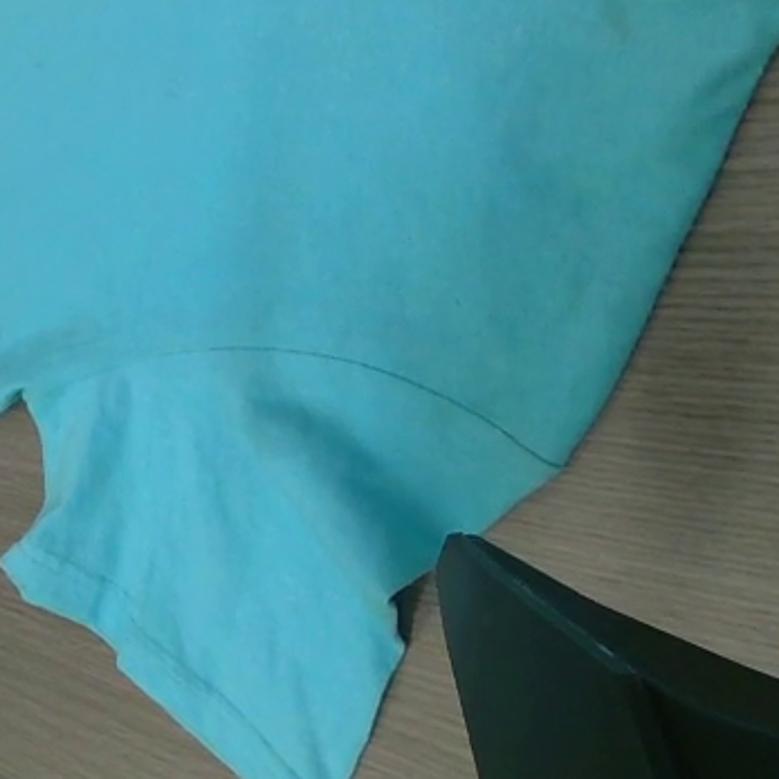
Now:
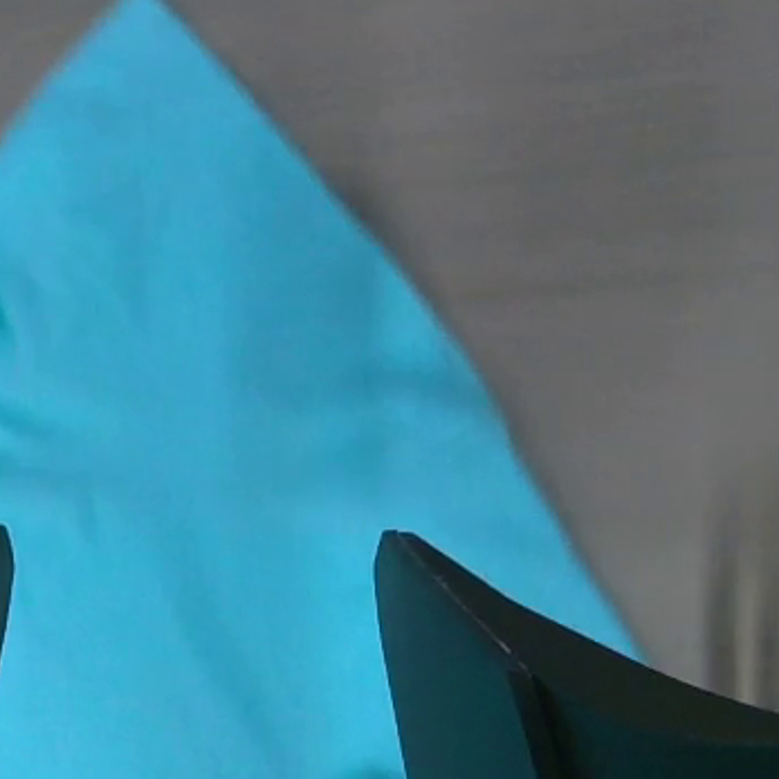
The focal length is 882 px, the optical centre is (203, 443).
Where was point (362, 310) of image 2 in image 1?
out of view
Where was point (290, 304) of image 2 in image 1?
out of view
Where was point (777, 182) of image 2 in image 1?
out of view
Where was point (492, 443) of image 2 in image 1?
out of view
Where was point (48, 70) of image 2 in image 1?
out of view
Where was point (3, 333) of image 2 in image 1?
out of view
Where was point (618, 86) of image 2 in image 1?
out of view
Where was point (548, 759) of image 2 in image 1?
on the gripper
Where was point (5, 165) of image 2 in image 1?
out of view
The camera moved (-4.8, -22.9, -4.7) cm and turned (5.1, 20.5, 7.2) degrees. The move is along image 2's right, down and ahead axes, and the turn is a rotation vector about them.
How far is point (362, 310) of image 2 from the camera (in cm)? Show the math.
Same point in image 1: out of view, so can't triangulate
Depth by eye ≈ 27.3 cm
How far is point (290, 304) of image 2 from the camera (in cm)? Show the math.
Same point in image 1: out of view, so can't triangulate
Depth by eye ≈ 27.9 cm
